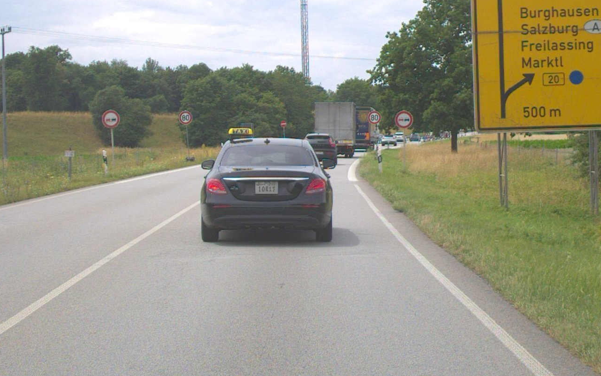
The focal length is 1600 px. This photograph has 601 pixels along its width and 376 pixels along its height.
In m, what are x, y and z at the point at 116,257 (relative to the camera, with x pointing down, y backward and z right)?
(0.85, -19.79, -2.28)

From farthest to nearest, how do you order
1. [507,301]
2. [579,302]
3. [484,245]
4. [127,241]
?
[127,241], [484,245], [507,301], [579,302]

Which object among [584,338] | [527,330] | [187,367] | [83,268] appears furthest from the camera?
[83,268]

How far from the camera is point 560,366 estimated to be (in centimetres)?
1080

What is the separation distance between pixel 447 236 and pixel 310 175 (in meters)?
3.16

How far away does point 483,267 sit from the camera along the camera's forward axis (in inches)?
720

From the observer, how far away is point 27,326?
12.9m

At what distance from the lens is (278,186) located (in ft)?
68.4

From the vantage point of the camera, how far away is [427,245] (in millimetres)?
22005

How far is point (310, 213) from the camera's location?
2078 centimetres

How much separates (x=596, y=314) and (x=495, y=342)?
1.23m

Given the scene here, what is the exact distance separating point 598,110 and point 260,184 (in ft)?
44.1

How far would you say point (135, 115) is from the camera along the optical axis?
66.8 m

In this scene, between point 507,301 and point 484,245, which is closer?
point 507,301

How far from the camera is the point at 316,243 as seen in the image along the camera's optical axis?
2263 centimetres

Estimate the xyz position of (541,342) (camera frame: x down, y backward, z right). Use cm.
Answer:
(114, -1190, 179)

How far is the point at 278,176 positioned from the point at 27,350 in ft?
31.8

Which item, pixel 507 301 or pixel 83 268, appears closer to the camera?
pixel 507 301

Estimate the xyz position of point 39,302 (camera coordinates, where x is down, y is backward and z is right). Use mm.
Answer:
(1054, -14792, -2404)

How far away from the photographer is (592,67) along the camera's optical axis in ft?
105

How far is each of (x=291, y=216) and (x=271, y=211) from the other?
11.0 inches

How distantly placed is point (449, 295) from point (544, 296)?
1.72 meters
